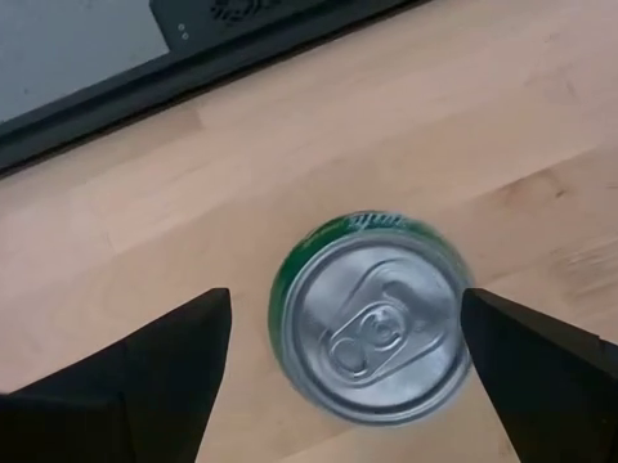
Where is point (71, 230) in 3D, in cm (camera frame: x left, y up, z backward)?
(13.9, 0.0, -24.6)

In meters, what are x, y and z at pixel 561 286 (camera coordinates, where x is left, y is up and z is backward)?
(-0.143, -0.031, -0.232)

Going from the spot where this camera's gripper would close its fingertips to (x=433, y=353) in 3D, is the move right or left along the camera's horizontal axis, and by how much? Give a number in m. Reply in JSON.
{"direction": "right", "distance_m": 0.022}

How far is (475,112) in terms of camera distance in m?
0.236

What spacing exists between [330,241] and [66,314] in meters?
0.199

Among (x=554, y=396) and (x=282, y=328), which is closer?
(x=554, y=396)

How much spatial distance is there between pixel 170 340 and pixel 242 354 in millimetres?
174

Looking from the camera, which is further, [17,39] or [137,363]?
[17,39]

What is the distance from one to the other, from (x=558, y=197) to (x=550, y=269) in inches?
1.62

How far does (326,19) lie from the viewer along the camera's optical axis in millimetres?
228

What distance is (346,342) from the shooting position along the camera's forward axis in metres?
0.113

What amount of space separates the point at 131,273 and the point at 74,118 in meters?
0.092

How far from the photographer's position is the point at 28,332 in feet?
0.806

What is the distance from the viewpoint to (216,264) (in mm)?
241

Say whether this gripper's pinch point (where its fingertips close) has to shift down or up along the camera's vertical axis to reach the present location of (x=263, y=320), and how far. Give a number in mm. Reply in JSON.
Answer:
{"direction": "down", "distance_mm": 31}

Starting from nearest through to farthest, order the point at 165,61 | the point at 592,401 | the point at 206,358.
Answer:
the point at 592,401 < the point at 206,358 < the point at 165,61

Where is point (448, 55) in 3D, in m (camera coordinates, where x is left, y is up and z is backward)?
(-0.080, 0.101, -0.238)

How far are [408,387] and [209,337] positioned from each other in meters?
0.059

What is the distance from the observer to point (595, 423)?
2.50 inches

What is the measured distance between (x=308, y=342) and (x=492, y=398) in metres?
0.047

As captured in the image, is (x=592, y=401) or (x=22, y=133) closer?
(x=592, y=401)

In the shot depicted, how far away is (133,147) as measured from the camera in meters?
0.245

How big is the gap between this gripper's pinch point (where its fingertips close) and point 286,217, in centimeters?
13.6

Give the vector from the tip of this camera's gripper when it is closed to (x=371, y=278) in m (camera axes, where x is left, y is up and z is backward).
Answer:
(-0.005, 0.007, -0.003)

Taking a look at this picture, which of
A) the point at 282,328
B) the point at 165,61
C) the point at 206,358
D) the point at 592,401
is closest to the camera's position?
the point at 592,401

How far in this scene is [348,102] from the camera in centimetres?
24.0

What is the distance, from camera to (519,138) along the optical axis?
0.235 meters
